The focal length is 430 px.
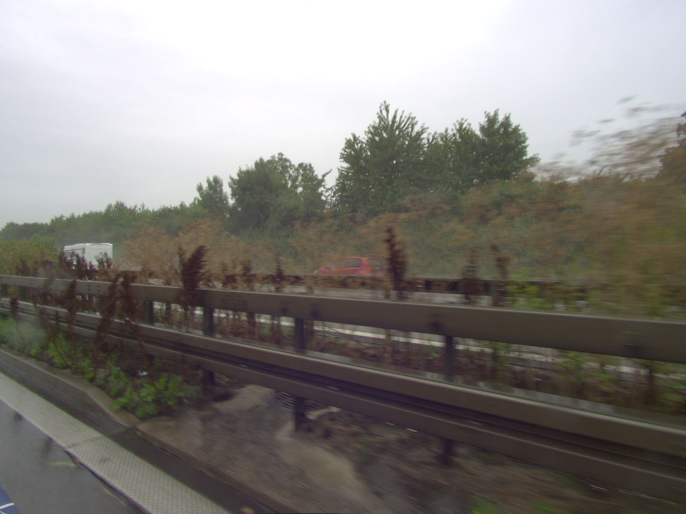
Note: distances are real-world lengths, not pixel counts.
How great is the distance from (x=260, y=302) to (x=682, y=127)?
15.5 feet

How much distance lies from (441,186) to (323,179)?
11.8m

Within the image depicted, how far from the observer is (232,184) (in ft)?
144

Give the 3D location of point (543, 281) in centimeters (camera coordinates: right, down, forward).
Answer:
(198, 23, 443)

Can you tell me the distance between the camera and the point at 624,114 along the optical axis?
3.12 meters

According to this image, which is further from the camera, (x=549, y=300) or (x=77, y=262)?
(x=77, y=262)

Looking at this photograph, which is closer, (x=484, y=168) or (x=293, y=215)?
(x=484, y=168)

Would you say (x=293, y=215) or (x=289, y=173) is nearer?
(x=293, y=215)

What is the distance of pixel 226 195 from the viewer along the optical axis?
5255 centimetres

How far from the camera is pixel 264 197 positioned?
4288 centimetres

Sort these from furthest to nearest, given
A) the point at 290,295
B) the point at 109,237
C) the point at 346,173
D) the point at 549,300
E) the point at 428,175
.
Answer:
the point at 109,237, the point at 346,173, the point at 428,175, the point at 290,295, the point at 549,300

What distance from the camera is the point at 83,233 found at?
234ft

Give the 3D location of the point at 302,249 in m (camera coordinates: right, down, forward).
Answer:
(-0.49, -0.09, 5.09)

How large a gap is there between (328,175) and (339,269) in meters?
36.1

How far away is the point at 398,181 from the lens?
34.9 m

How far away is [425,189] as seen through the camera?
34.9m

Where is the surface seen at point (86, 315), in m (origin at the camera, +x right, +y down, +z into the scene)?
(-5.95, 1.33, 9.48)

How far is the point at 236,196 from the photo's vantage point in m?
43.0

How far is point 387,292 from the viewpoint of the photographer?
4812 mm

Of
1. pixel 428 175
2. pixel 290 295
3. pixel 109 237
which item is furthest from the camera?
pixel 109 237

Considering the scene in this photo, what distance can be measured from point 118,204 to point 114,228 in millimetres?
6056

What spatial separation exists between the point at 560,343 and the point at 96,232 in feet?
270

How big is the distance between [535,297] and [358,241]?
1859 mm
